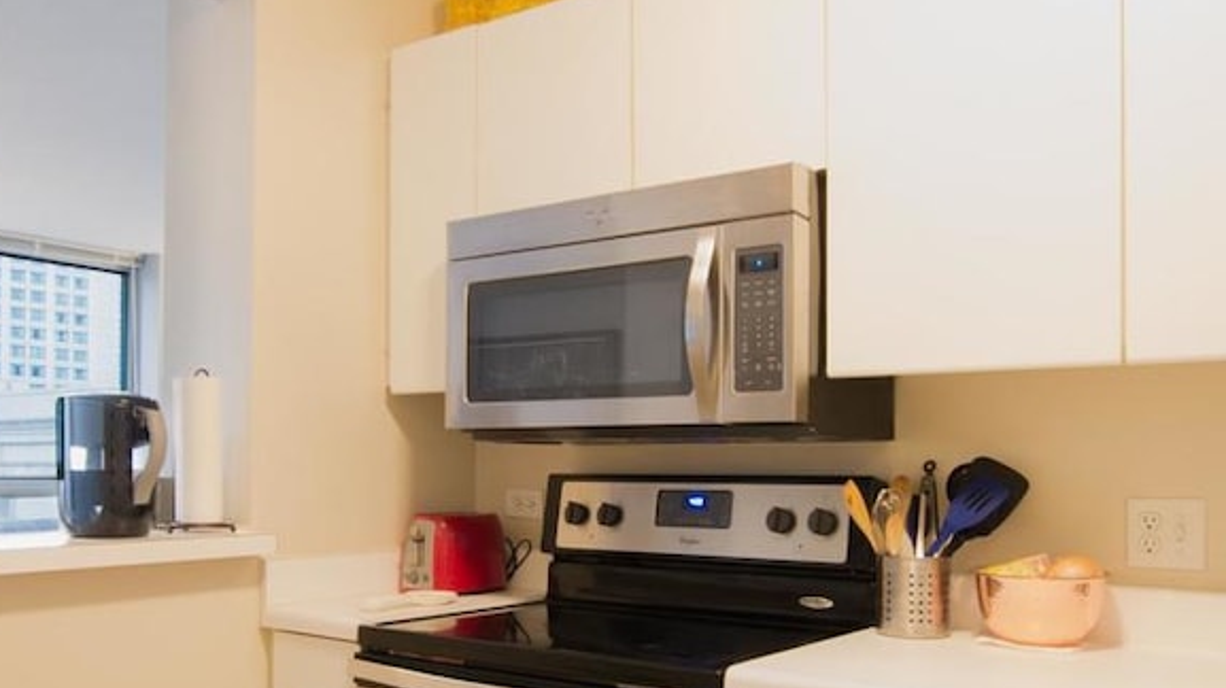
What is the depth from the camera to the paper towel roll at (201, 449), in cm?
227.9
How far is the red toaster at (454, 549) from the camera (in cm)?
256.4
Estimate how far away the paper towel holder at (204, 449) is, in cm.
228.1
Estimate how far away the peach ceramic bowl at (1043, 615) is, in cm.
177.7
